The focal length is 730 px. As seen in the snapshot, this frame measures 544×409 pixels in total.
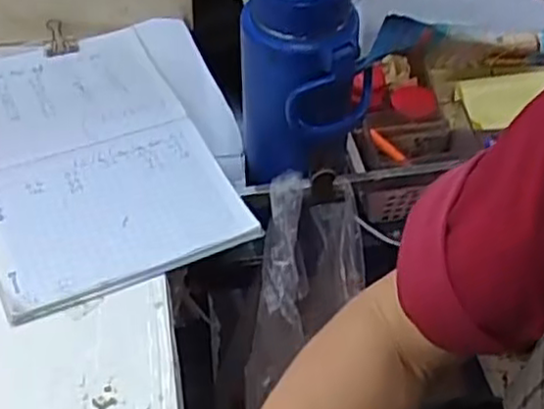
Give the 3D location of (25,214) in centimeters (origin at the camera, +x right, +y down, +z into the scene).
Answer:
(-20.3, 0.8, 60.8)

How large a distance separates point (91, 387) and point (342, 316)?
0.204 m

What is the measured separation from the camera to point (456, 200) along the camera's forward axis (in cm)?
36.2

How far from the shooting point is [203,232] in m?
0.600

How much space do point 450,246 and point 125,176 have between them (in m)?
0.374

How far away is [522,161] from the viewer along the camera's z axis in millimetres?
314

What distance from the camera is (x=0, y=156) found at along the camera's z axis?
0.644 m

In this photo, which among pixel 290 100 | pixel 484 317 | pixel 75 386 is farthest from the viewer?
pixel 290 100

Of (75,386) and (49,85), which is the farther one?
(49,85)

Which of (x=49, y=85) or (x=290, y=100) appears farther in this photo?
(x=49, y=85)

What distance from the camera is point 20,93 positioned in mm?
710

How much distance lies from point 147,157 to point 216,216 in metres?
0.100

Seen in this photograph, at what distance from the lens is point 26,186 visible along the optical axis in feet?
2.063

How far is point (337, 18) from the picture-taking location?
1.900ft

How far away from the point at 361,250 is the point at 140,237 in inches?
8.28

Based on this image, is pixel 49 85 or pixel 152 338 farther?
pixel 49 85

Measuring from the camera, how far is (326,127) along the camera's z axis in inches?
24.27

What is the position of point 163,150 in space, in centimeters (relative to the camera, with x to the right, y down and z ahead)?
(-10.0, -5.0, 67.3)

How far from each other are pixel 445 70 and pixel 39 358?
0.546 metres

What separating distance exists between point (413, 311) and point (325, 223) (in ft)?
1.087

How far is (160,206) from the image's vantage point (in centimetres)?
62.6

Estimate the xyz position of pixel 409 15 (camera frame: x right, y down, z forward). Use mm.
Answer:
(143, -197, 752)

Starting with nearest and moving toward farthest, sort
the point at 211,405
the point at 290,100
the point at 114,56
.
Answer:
the point at 290,100 < the point at 114,56 < the point at 211,405
